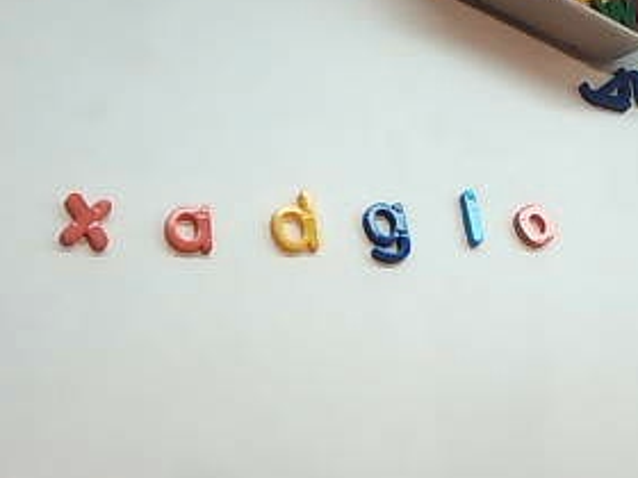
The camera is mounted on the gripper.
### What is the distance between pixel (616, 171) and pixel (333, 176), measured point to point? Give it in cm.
I get 19.0 centimetres.

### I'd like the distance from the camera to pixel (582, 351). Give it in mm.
About 562 millimetres.

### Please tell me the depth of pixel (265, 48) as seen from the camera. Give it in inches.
About 22.3 inches from the camera.

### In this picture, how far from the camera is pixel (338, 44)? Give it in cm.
I'd say 58.4 centimetres.

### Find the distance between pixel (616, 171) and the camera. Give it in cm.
62.4 centimetres from the camera.

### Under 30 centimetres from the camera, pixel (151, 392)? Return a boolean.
False

